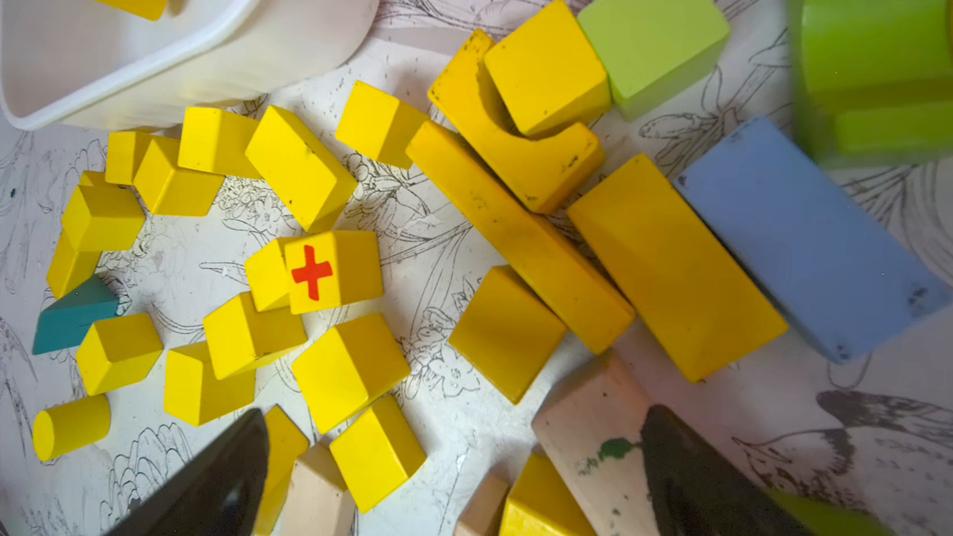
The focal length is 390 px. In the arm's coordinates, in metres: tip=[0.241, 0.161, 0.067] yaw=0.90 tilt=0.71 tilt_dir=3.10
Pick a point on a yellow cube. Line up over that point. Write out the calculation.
Yellow cube: pixel (378, 453)
Spot straight below the gripper: (499, 391)
Offset right in the picture ≈ -0.058 m
Offset up in the picture ≈ -0.037 m
Picture right, in the arm's axes = (cos(yaw), sin(yaw)) = (cos(0.90), sin(0.90)) = (0.622, 0.783)
Picture up, in the arm's axes = (-sin(yaw), cos(yaw)) = (-0.783, 0.622)
Move = offset right · picture right + offset up · picture up = -0.058 · (0.622, 0.783) + (-0.037) · (-0.783, 0.622) = (-0.007, -0.068) m
Goal = tip + move = (0.241, 0.161) + (-0.007, -0.068) = (0.234, 0.093) m
Distance to move = √((-0.007)² + (-0.068)²) = 0.068 m
Lined up already (within 0.02 m)? 0.068 ≥ 0.02, so no
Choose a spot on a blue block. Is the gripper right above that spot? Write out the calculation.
Blue block: pixel (852, 288)
Spot straight below the gripper: (499, 391)
Offset right in the picture ≈ 0.091 m
Offset up in the picture ≈ 0.034 m
Picture right, in the arm's axes = (cos(yaw), sin(yaw)) = (cos(0.90), sin(0.90)) = (0.622, 0.783)
Picture up, in the arm's axes = (-sin(yaw), cos(yaw)) = (-0.783, 0.622)
Move = offset right · picture right + offset up · picture up = 0.091 · (0.622, 0.783) + 0.034 · (-0.783, 0.622) = (0.030, 0.092) m
Goal = tip + move = (0.241, 0.161) + (0.030, 0.092) = (0.271, 0.253) m
Distance to move = √(0.030² + 0.092²) = 0.097 m
Lined up (within 0.02 m)? 0.097 ≥ 0.02, so no
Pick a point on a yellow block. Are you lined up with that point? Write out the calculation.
Yellow block: pixel (700, 303)
Spot straight below the gripper: (499, 391)
Offset right in the picture ≈ 0.057 m
Offset up in the picture ≈ 0.028 m
Picture right, in the arm's axes = (cos(yaw), sin(yaw)) = (cos(0.90), sin(0.90)) = (0.622, 0.783)
Picture up, in the arm's axes = (-sin(yaw), cos(yaw)) = (-0.783, 0.622)
Move = offset right · picture right + offset up · picture up = 0.057 · (0.622, 0.783) + 0.028 · (-0.783, 0.622) = (0.014, 0.062) m
Goal = tip + move = (0.241, 0.161) + (0.014, 0.062) = (0.255, 0.223) m
Distance to move = √(0.014² + 0.062²) = 0.064 m
Lined up (within 0.02 m)? 0.064 ≥ 0.02, so no
